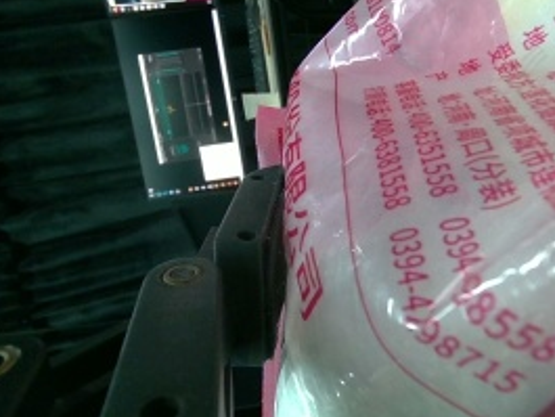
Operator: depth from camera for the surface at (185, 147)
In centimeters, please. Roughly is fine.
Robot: 189 centimeters.
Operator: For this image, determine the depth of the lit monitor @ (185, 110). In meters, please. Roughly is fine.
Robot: 1.85 meters.
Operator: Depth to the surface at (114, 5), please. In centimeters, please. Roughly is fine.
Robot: 185 centimeters.
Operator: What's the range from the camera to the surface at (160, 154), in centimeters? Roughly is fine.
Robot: 191 centimeters.
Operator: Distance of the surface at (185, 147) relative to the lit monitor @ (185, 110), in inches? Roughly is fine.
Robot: 6 inches.
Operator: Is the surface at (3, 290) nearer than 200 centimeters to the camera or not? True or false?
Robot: False.
